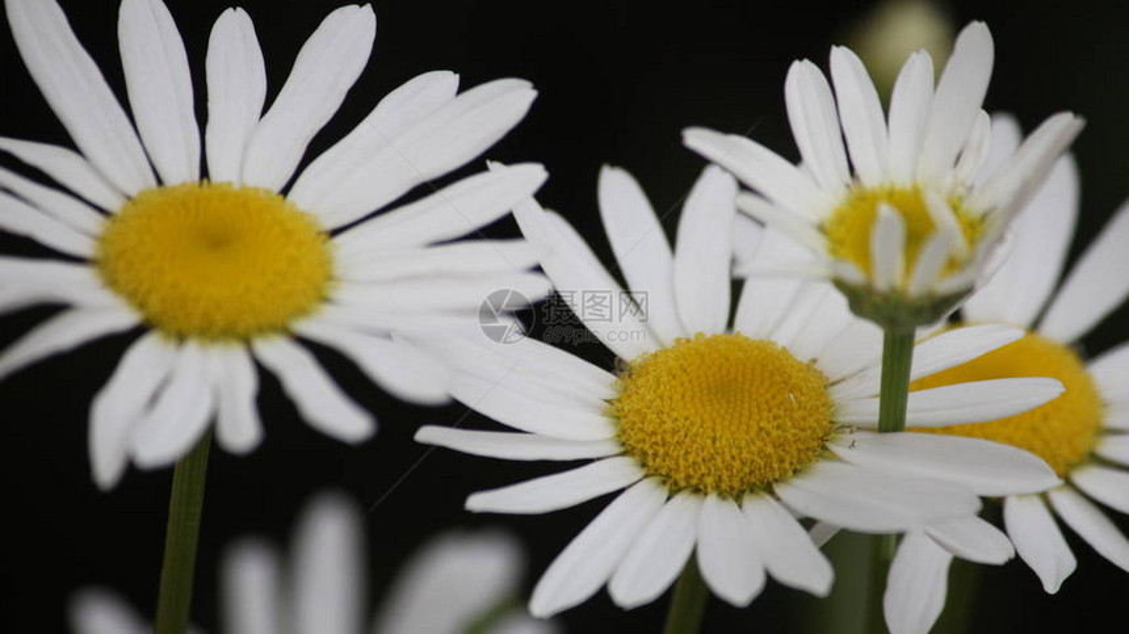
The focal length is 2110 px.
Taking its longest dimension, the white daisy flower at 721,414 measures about 4.0 centimetres.
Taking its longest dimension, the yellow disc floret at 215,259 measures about 1.5 centimetres.
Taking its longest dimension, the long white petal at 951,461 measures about 1.4 centimetres.
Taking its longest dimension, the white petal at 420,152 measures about 1.7 centimetres.
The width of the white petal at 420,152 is 0.4 centimetres.
